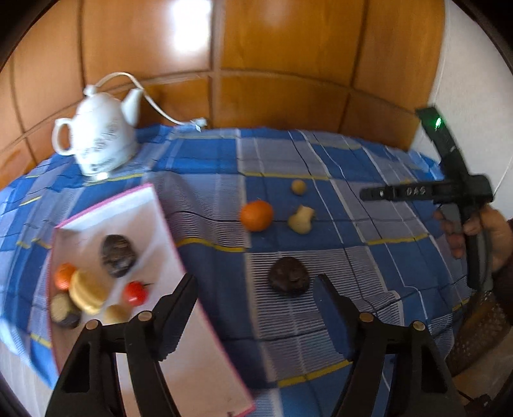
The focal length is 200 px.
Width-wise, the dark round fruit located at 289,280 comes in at four centimetres.
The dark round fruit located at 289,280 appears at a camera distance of nineteen centimetres.
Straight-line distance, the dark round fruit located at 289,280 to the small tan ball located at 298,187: seventeen centimetres.
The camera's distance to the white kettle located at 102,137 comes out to twenty-six centimetres.
